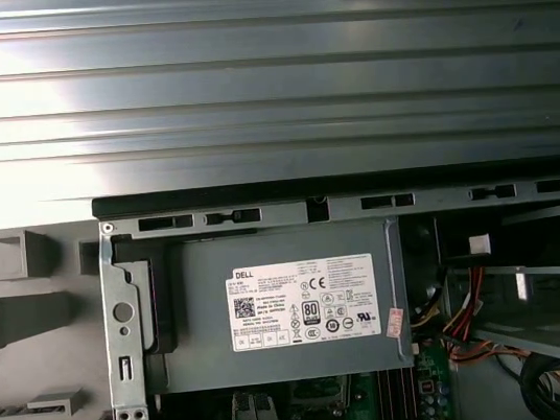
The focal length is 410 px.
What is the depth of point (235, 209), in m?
0.206
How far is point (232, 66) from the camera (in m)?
0.382
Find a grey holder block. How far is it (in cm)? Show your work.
Position in the image: (39, 256)
Edge pixels: (22, 231), (29, 278)
Size in pixels = √((29 - 22)² + (278 - 231)²) = 48 px
Real size ≈ 3.8 cm
Depth = focal length · real size / size in pixels = 410 · 3.8 / 48 = 32.5 cm
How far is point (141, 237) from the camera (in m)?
0.206
